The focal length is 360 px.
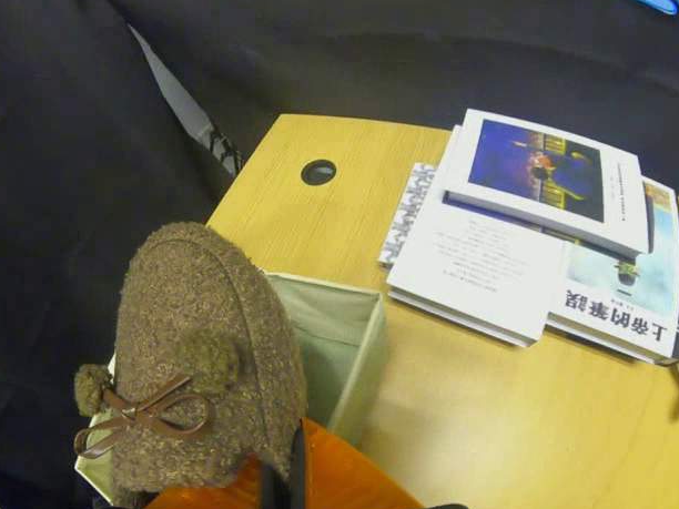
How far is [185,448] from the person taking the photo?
0.090 meters

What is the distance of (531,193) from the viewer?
0.344 m

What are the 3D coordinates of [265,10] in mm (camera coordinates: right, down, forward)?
(-102, -486, 482)

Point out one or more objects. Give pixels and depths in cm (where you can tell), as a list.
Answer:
- brown fuzzy shoe (208, 355)
- open storage box (344, 344): 39.3 cm

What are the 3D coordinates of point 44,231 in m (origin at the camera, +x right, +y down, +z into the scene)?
(-0.595, -0.070, 0.567)

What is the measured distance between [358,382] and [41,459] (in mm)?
1056

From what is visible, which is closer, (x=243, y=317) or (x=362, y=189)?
(x=243, y=317)

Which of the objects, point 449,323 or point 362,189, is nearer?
point 449,323

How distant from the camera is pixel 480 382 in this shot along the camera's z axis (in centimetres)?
35.4

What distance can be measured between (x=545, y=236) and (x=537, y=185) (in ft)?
0.204

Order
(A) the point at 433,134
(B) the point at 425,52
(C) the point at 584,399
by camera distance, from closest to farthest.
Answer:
(C) the point at 584,399 → (B) the point at 425,52 → (A) the point at 433,134

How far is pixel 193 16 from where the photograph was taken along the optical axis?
519mm

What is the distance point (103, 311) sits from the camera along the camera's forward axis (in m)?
0.748

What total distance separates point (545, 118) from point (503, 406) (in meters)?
0.476

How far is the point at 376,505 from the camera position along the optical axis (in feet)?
0.243

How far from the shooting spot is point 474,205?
384mm

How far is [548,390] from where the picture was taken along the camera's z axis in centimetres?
32.8

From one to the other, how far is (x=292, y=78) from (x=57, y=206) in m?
0.561
